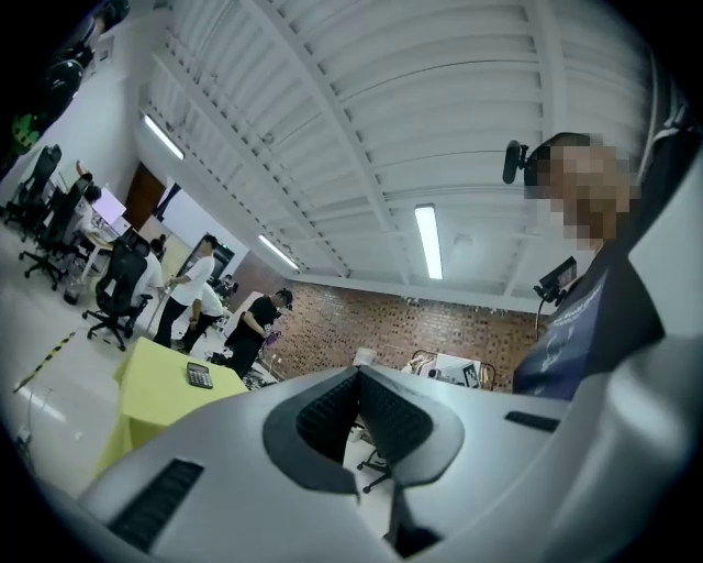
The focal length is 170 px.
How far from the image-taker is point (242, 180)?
2402 millimetres

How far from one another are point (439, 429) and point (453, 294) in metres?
2.983

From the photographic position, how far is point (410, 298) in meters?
2.924

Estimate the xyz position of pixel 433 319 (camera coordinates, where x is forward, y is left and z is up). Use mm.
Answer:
(2532, -1263, -594)

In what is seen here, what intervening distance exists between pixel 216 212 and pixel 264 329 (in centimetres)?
336.0

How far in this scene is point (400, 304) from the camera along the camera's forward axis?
2.953 meters

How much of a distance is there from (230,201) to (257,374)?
3586mm

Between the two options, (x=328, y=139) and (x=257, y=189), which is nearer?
(x=328, y=139)

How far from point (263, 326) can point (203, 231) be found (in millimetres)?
7880

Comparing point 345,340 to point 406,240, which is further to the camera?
point 345,340

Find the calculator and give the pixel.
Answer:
[200,376]

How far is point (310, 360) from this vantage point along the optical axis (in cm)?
312.9

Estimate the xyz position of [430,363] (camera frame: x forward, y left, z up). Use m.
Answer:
(1.803, -0.899, -0.975)

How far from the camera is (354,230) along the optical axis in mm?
2650

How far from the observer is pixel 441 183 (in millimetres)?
1463

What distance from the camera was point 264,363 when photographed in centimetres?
361.1

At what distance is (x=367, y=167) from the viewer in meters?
1.534

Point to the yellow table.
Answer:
[153,395]

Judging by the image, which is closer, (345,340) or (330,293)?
(345,340)
